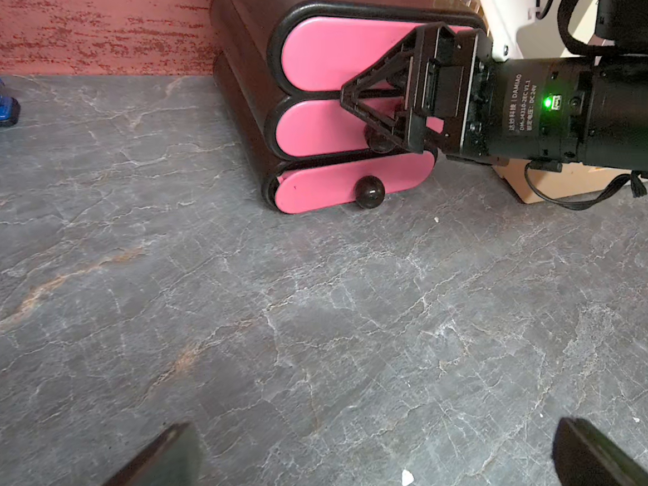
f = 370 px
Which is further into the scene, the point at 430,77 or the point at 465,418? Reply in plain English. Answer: Between the point at 430,77 and the point at 465,418, the object deeper in the scene is the point at 465,418.
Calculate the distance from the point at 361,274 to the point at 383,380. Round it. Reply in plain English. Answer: The actual distance between the point at 361,274 and the point at 383,380 is close to 9 cm.
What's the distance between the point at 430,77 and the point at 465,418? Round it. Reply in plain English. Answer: The 3D distance between the point at 430,77 and the point at 465,418 comes to 23 cm.
